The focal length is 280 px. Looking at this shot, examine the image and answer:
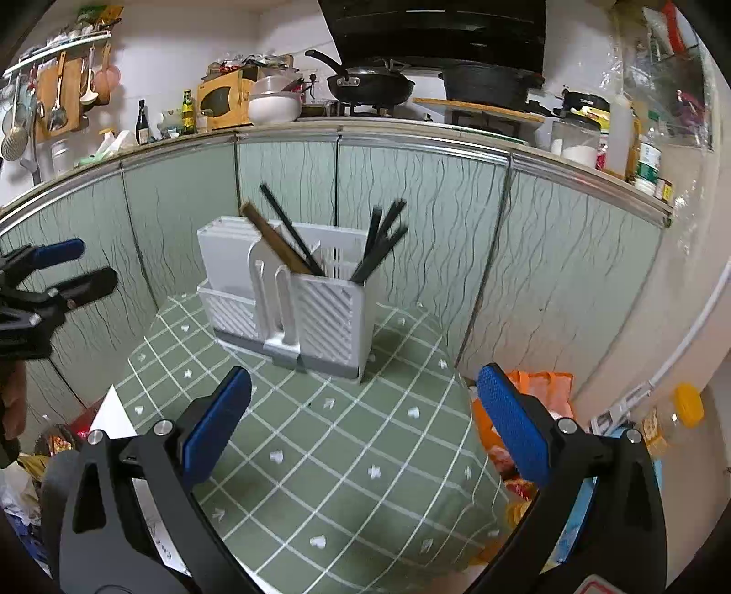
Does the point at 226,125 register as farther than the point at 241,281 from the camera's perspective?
Yes

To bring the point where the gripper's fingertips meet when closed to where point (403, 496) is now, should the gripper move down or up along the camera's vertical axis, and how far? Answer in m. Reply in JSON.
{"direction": "down", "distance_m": 0.175}

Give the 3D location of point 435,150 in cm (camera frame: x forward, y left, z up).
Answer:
(57.6, -16.9, 32.8)

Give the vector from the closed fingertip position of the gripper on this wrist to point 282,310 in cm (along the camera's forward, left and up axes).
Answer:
(18.6, 9.4, 1.6)

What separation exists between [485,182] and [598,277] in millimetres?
357

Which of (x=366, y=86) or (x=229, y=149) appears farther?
(x=229, y=149)

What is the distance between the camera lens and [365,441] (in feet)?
0.958

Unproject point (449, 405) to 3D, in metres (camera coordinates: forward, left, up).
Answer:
(0.335, -0.114, -0.149)

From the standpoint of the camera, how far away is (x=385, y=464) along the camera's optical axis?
267 mm

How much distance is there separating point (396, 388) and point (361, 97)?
0.895 metres

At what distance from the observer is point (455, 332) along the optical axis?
30.61 inches

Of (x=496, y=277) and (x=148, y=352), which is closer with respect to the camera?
(x=148, y=352)

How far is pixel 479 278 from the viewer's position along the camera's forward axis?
669mm

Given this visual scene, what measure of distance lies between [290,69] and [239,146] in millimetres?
576

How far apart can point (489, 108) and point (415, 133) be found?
0.254 m

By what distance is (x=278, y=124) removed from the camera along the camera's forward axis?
2.412ft

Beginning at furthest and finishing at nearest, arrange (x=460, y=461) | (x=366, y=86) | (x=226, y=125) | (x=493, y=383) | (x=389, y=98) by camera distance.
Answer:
(x=226, y=125), (x=389, y=98), (x=366, y=86), (x=460, y=461), (x=493, y=383)

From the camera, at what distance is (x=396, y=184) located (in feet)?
2.182

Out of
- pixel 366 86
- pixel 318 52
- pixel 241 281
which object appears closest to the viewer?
pixel 241 281

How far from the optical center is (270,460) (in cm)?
25.9

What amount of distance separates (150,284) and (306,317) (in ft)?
2.484

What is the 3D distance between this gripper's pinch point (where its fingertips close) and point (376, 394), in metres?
0.243

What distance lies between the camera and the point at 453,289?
28.47 inches

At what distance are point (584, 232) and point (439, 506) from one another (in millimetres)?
598

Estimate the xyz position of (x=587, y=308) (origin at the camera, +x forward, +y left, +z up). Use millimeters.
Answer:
(533, -559, -41)

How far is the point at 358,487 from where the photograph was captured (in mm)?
242

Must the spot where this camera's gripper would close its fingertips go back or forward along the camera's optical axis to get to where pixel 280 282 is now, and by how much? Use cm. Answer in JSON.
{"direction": "forward", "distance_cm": 16.4}
